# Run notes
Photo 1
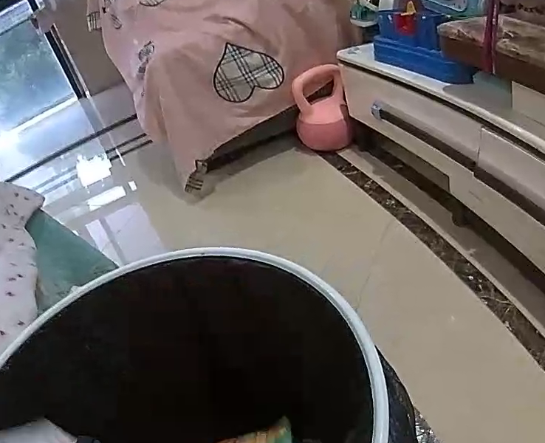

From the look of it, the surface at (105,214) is 1.472 m from the camera.
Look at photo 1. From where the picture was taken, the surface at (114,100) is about 2.905 m away.
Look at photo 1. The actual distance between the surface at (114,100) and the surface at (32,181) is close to 1.028 m.
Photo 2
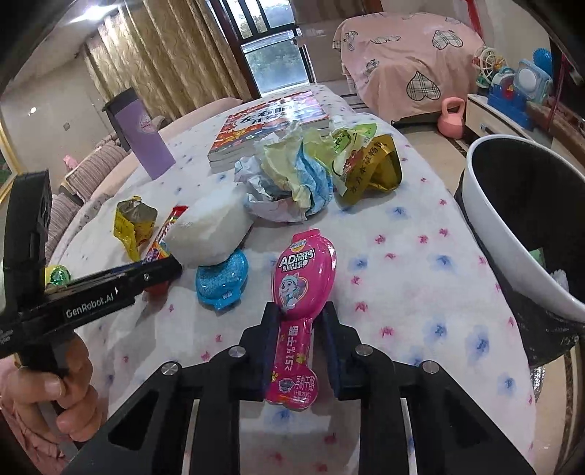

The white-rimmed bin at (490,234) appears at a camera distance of 0.100 m.
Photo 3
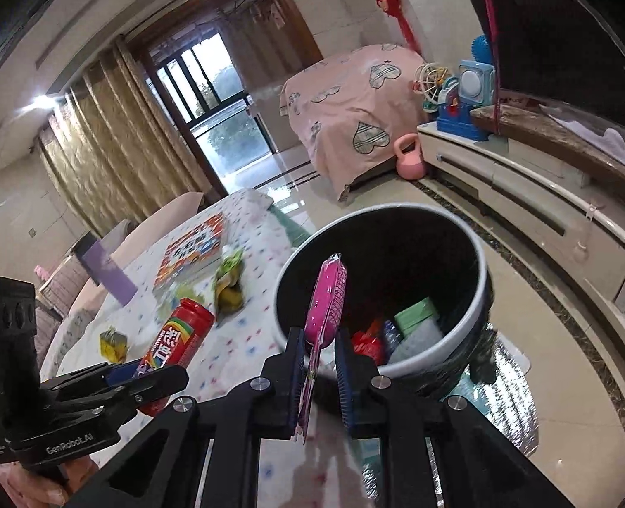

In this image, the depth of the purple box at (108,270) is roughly 0.438 m.
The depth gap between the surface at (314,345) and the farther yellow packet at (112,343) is 0.193 m.
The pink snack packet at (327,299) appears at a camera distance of 0.119 m.
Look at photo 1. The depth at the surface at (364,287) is 0.899 m.
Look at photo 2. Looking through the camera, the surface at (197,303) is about 0.152 m away.
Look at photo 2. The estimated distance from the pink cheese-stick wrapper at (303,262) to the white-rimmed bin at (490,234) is 0.118 m.
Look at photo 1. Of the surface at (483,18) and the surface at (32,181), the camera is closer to the surface at (483,18).
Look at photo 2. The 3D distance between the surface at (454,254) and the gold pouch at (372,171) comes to 0.077 m.
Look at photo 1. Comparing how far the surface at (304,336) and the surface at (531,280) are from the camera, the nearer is the surface at (304,336).
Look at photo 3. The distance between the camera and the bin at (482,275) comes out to 0.156 m.
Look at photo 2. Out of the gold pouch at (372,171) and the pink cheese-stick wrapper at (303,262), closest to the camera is the pink cheese-stick wrapper.
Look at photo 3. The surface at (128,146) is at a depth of 1.725 m.
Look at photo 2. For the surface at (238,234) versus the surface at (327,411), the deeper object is the surface at (238,234).
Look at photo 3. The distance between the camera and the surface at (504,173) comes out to 0.640 m.
